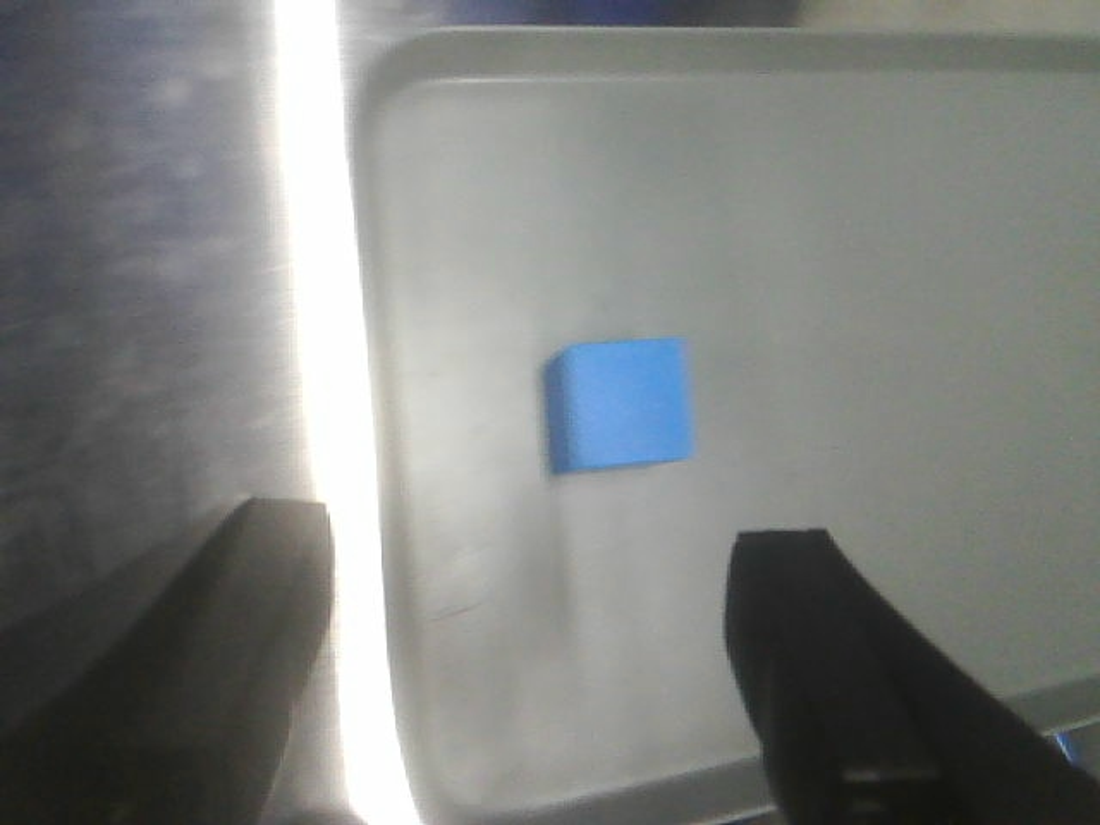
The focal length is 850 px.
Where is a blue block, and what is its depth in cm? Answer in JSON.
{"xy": [616, 394], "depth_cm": 23.2}
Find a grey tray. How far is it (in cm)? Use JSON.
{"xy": [856, 219], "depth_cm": 30.2}
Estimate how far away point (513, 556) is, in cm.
25.2
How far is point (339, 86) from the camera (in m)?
0.270
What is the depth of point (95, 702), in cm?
7.3
